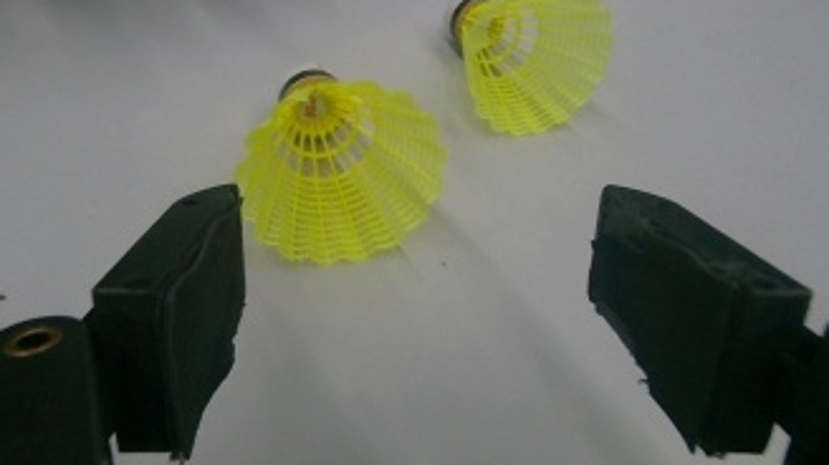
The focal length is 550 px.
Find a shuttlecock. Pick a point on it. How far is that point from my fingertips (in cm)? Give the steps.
Where the fingertips would meet: at (413, 226), depth ≈ 11.2 cm
Shuttlecock: at (339, 170), depth ≈ 20.0 cm
Forward = object depth − fingertip depth = 20.0 − 11.2 = 8.8 cm
Right of the fingertips ≈ -2.0 cm
Down from the fingertips ≈ -1.4 cm
Straight-line distance = √(forward² + right² + down²) = √(8.8² + (-2.0)² + (-1.4)²) = 9.1 cm
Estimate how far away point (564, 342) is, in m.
0.173
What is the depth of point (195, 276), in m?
0.074
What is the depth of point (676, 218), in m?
0.086
